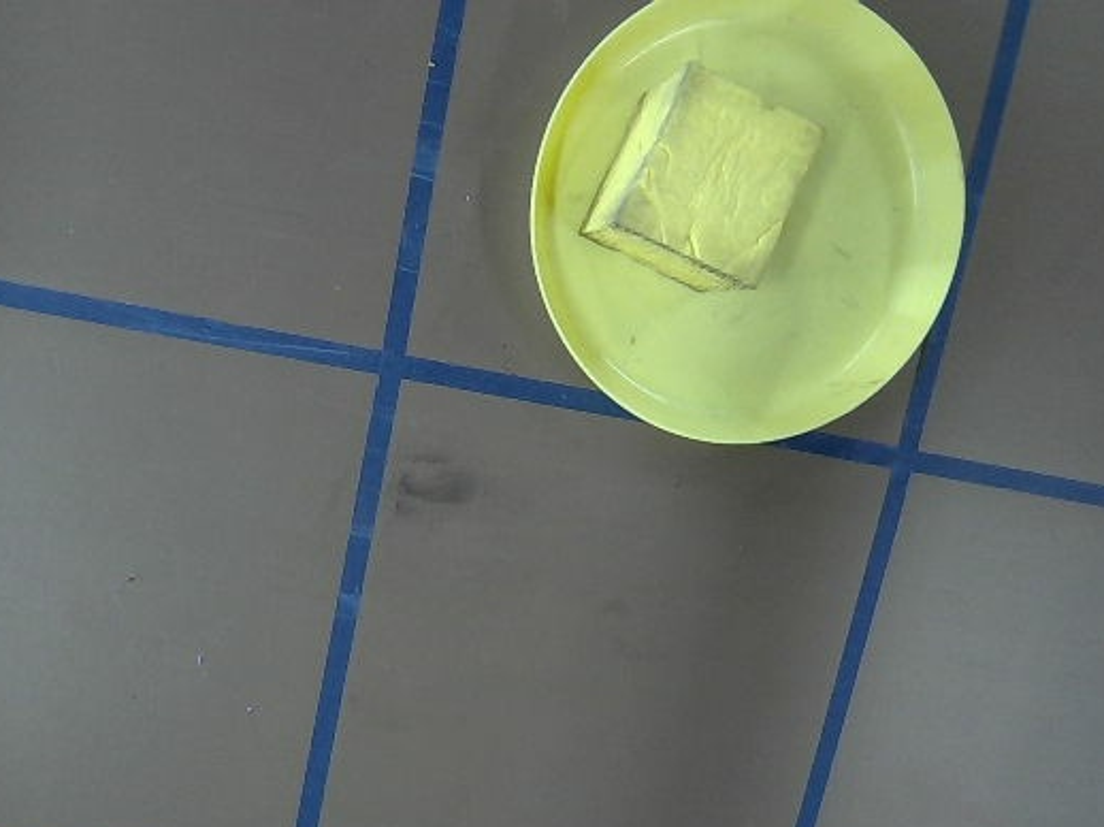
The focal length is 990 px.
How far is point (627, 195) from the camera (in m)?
0.35
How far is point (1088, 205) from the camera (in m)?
0.44
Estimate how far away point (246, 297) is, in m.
0.40
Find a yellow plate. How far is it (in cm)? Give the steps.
Pixel: (764, 363)
Opposite edges: (531, 221), (962, 221)
Apparent size = 962 - 531 = 431 px
True size ~ 18.3 cm
Depth = focal length * true size / apparent size = 990 * 18.3 / 431 = 42.0 cm
